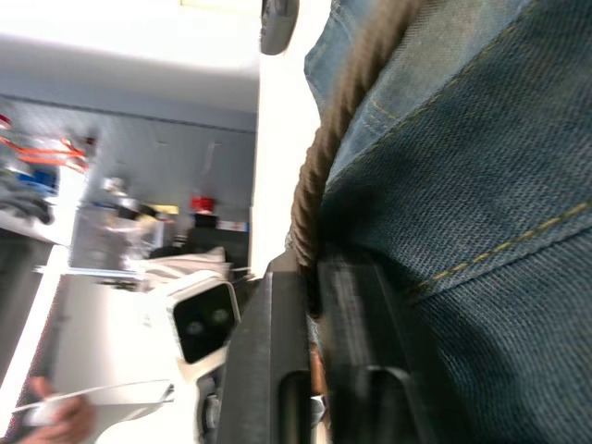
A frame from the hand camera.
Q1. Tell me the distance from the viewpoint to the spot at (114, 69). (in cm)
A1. ~88.6 centimeters

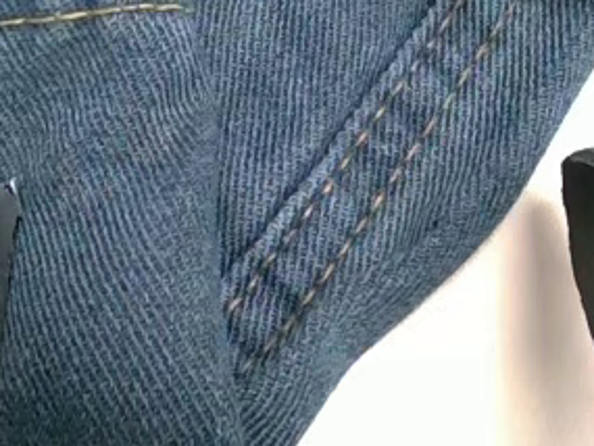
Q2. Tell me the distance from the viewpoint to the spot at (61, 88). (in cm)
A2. ~9.7 centimeters

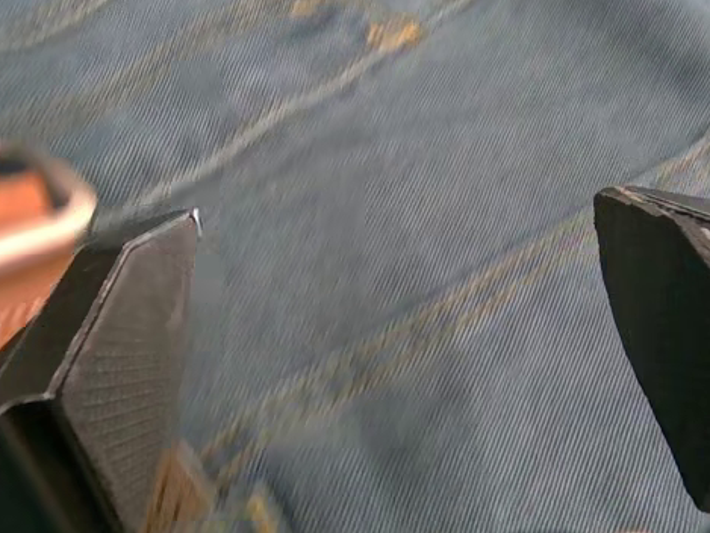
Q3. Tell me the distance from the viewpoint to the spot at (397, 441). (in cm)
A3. ~13.9 centimeters

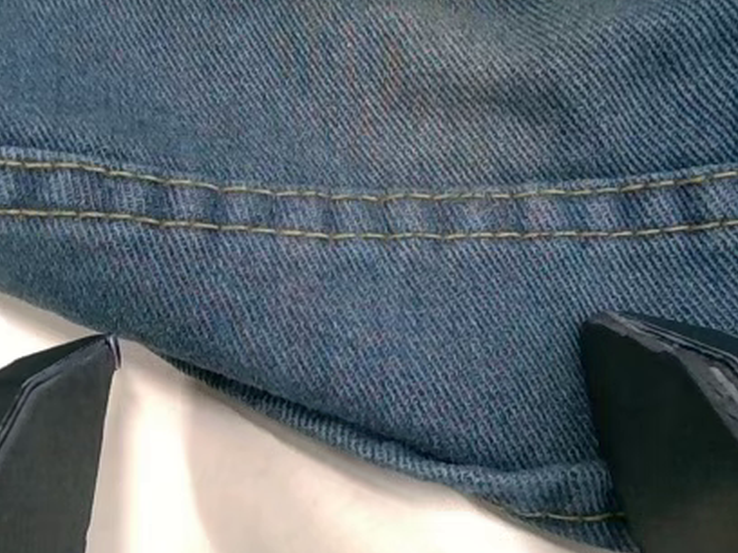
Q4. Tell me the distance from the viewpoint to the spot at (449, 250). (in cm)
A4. ~9.9 centimeters

